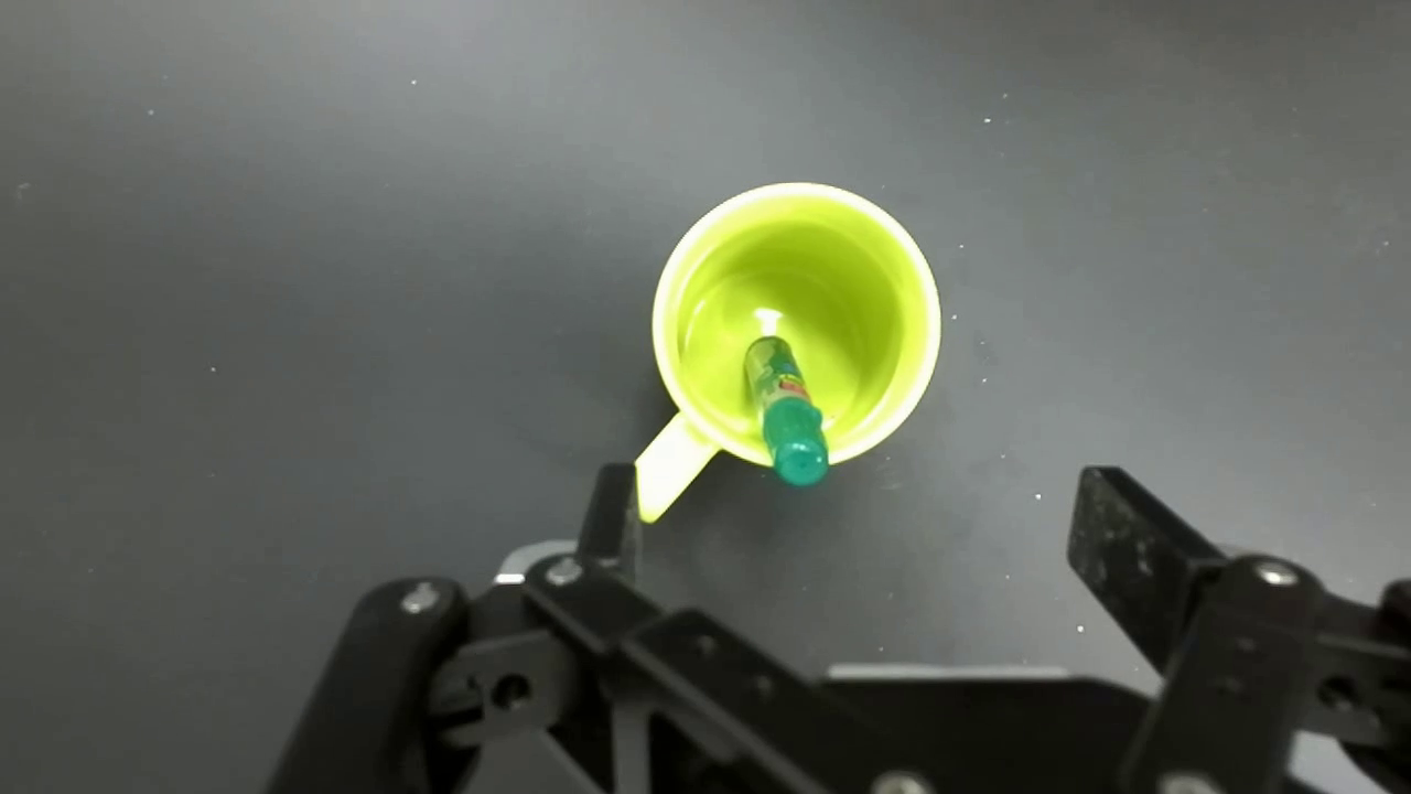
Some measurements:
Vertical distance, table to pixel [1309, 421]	0.000 meters
